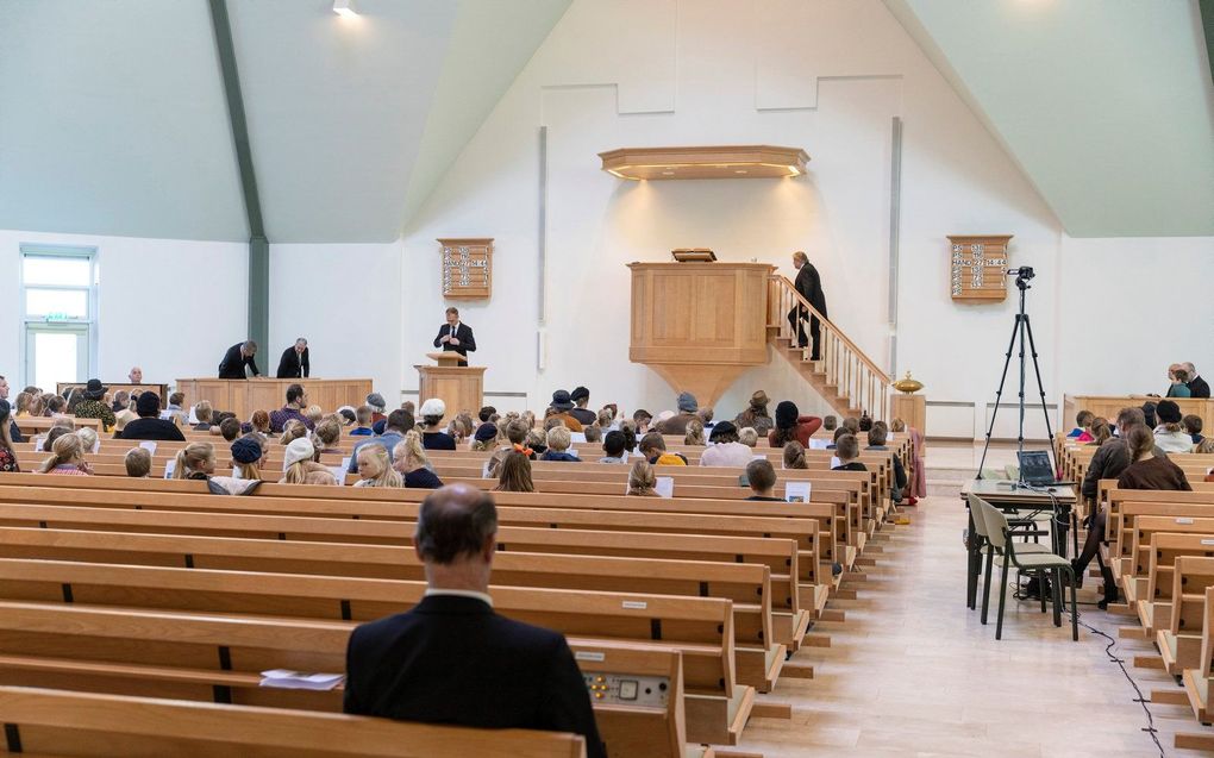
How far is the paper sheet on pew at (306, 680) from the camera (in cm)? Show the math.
Edges: (259, 677), (342, 683)
True size ≈ 17.7 cm
Size in the image = √((342 − 259)² + (683 − 677)²) = 83 px
Focal length ≈ 1240 px
Depth = focal length × true size / size in the image = 1240 × 17.7 / 83 = 264.4 cm
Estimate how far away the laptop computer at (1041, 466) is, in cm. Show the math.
Edges: (1018, 478), (1060, 478)
True size ≈ 23.4 cm
Size in the image = 1060 − 1018 = 42 px
Depth = focal length × true size / size in the image = 1240 × 23.4 / 42 = 690.9 cm
